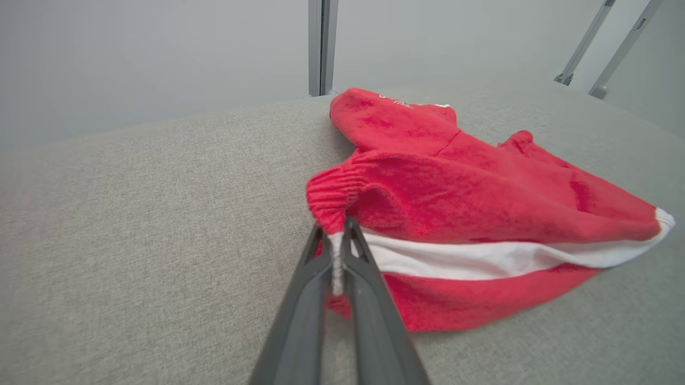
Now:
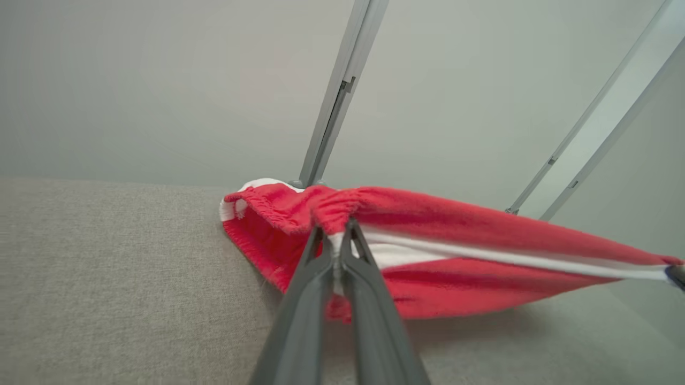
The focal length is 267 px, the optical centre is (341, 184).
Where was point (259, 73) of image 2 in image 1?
out of view
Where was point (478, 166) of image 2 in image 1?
[515, 25]
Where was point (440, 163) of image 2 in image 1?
[467, 32]
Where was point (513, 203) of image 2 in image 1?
[566, 65]
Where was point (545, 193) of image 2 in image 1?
[604, 43]
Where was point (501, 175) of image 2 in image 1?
[546, 31]
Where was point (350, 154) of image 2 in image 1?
[358, 44]
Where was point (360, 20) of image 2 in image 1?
out of view
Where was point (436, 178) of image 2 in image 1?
[465, 51]
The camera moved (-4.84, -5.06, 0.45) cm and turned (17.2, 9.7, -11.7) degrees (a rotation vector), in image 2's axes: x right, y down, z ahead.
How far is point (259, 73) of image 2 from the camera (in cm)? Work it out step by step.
In image 1: out of view, so can't triangulate
Depth by eye ≈ 48.5 cm
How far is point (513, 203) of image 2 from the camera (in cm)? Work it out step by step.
In image 1: (566, 65)
Lens distortion: too large to triangulate
Depth by eye ≈ 115.7 cm
